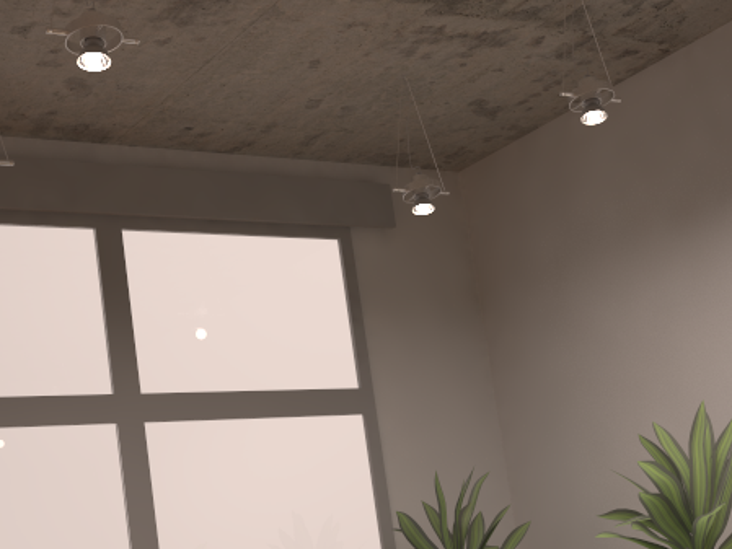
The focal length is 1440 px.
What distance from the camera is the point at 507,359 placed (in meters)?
5.74

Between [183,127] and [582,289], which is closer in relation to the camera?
[183,127]

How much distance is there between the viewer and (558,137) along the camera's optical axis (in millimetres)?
5546

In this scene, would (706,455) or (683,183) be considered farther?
(683,183)

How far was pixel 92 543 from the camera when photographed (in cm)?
465

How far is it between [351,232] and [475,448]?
984mm

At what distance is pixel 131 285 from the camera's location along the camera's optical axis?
5.01 meters

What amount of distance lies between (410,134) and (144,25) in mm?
1507

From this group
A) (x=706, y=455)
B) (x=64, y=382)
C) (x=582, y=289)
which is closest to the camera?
(x=706, y=455)

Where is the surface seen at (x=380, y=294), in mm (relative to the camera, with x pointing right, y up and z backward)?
(56, -79, -5624)

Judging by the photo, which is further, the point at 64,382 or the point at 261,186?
the point at 261,186

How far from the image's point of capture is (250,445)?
5.09m

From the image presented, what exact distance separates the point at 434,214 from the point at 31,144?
5.63 feet

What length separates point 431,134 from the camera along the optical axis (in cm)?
553

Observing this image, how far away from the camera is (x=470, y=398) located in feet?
18.8

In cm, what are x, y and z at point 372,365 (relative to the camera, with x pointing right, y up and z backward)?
(2, -35, -550)

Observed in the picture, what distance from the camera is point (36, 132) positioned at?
4921 millimetres

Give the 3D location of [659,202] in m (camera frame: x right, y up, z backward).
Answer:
(1.02, 0.25, -5.11)

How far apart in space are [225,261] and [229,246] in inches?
2.4

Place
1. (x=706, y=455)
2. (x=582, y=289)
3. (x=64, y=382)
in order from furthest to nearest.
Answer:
(x=582, y=289)
(x=64, y=382)
(x=706, y=455)

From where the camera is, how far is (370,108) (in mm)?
5166

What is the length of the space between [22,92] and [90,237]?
0.61 m

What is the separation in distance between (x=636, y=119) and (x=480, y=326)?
43.9 inches
